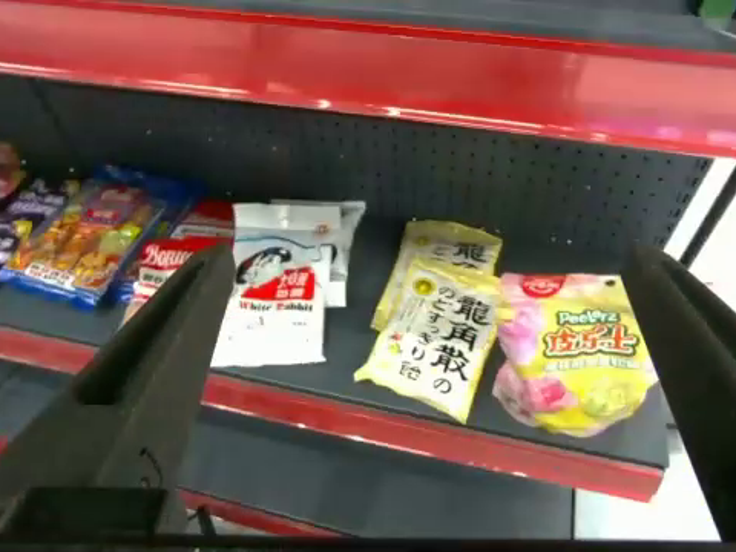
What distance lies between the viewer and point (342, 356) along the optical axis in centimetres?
59.6

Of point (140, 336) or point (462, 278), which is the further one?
point (462, 278)

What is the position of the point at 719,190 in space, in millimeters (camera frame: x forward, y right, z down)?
(709, 513, -124)

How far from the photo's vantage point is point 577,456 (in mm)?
513

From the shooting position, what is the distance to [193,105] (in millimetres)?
671

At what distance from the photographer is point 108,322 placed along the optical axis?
650mm

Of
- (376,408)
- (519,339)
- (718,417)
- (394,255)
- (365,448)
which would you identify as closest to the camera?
(718,417)

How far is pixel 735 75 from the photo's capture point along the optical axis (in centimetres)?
19.2

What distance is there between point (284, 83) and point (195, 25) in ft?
0.161

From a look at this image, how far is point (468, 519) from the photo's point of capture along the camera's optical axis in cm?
83.6

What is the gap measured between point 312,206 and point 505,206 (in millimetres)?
256

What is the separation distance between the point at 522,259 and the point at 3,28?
0.584 m

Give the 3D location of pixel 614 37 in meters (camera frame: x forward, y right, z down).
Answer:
(0.200, 0.100, -0.097)

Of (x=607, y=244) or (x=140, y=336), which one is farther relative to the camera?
(x=607, y=244)

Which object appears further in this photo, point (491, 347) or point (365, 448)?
point (365, 448)

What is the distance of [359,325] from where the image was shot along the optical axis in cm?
62.2

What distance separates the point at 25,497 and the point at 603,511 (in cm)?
100.5

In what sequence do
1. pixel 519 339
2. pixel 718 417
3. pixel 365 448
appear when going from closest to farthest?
pixel 718 417, pixel 519 339, pixel 365 448

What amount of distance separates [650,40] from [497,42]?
0.198ft

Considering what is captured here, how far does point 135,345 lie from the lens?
0.303 ft

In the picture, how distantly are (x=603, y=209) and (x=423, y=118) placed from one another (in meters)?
0.484

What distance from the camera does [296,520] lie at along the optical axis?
0.858 meters

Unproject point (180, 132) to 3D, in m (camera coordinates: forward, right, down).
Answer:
(0.712, -0.260, -0.199)
